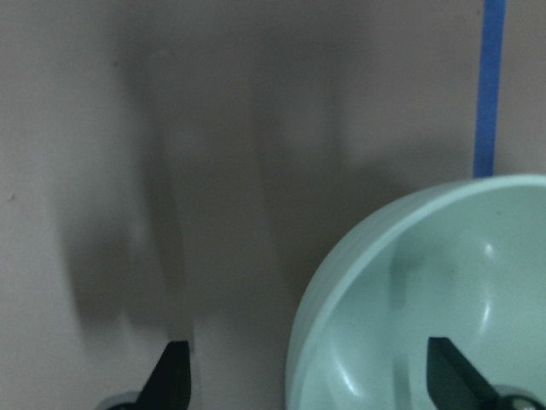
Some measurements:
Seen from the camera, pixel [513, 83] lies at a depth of 0.17 meters.
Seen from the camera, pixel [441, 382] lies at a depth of 0.13 meters.
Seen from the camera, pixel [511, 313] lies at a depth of 0.17 meters.
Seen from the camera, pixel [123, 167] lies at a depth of 0.14 meters.
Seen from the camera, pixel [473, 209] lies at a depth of 0.15 meters.
